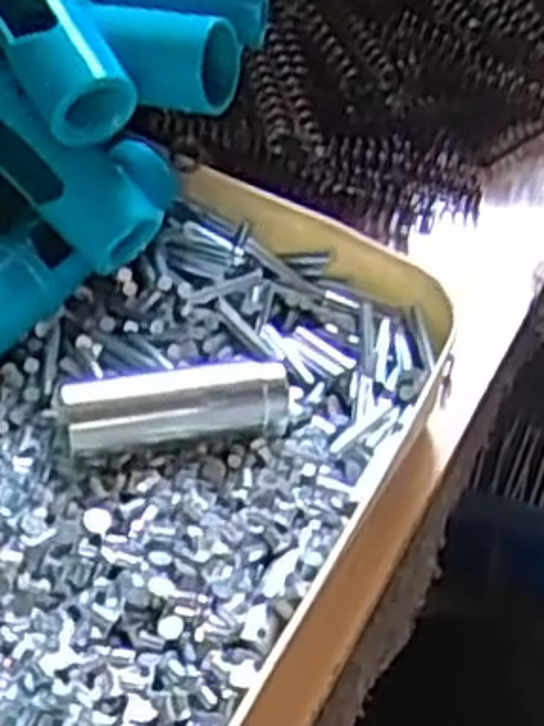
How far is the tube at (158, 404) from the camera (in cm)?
34.8
